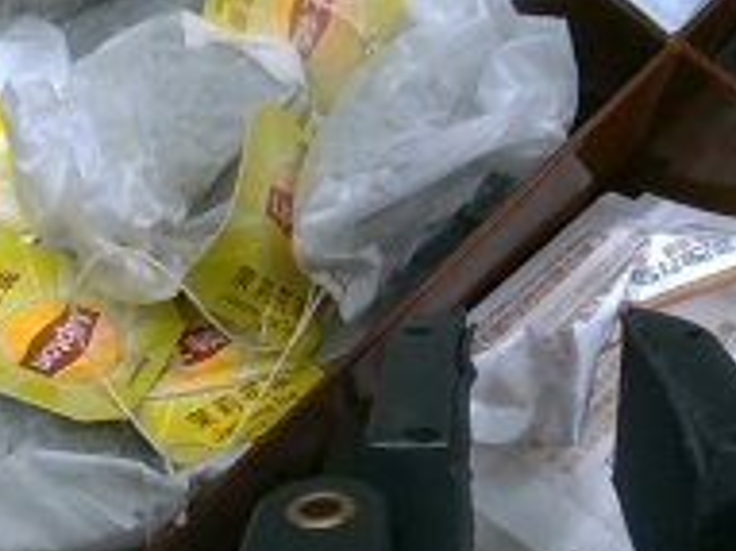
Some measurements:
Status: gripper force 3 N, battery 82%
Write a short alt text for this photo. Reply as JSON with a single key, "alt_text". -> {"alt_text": "Dark gripper jaws over a brown divided box holding tea bags with yellow tags and white paper packets"}
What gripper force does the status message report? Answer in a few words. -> 3 N
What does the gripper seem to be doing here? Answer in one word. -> Picking
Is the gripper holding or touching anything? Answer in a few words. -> Possibly touching a white packet
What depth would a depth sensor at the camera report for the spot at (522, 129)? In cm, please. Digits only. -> 12.1
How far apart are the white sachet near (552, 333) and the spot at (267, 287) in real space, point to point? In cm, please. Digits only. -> 4.0
